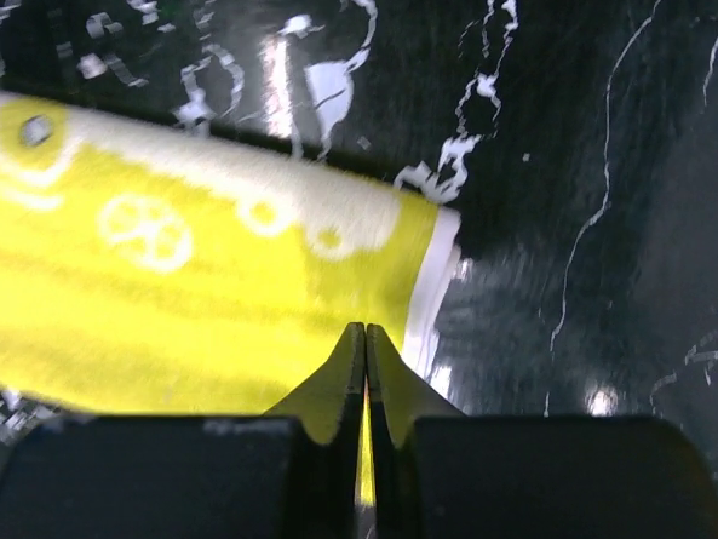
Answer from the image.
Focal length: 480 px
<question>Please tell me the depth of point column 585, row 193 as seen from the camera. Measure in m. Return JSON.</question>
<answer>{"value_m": 0.141}</answer>
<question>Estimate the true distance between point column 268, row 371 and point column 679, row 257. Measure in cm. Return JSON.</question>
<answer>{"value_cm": 14.6}</answer>
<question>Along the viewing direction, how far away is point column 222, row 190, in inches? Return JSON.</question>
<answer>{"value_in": 6.0}</answer>
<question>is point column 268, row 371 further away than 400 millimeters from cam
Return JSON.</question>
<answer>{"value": false}</answer>
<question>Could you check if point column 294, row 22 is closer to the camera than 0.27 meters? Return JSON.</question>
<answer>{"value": true}</answer>
